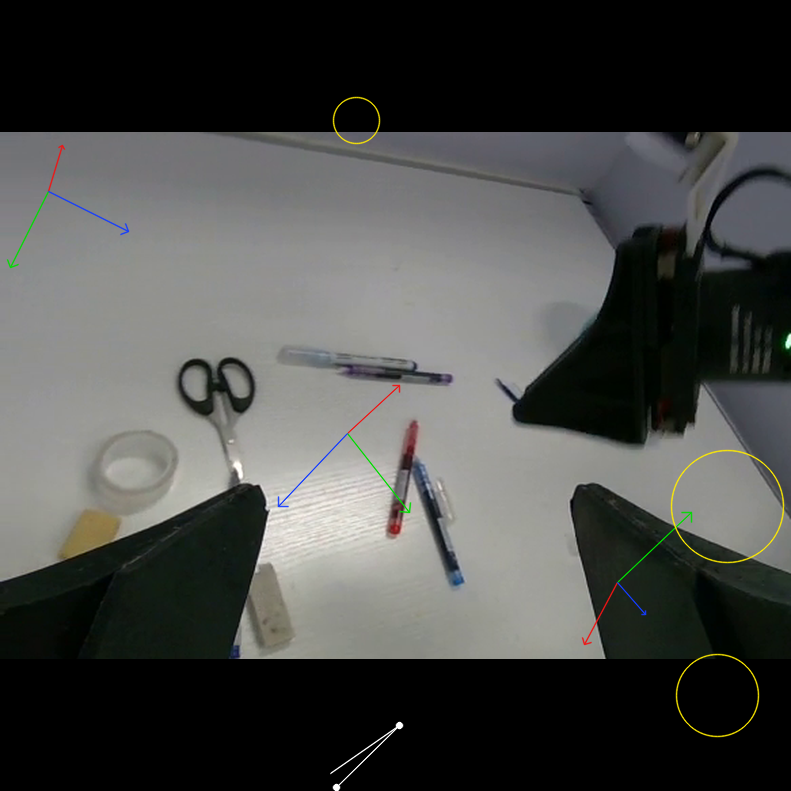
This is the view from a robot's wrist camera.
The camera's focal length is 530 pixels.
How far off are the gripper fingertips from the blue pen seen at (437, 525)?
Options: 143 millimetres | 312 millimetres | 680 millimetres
312 millimetres
